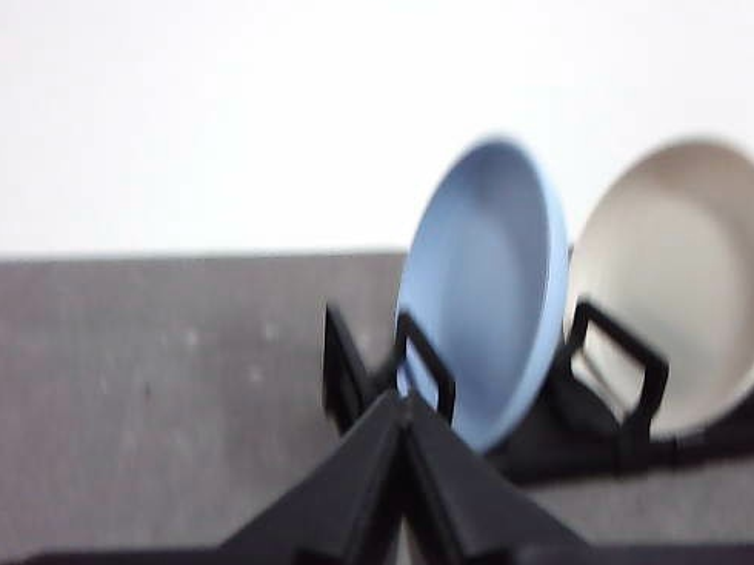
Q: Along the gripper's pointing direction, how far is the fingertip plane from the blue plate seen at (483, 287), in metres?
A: About 0.339 m, forward only.
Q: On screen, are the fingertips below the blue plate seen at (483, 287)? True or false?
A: True.
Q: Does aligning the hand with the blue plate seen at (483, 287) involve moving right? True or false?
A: true
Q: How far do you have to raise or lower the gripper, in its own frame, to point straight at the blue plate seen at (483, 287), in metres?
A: It's 0.106 m down.
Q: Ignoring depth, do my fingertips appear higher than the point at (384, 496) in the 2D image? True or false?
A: True.
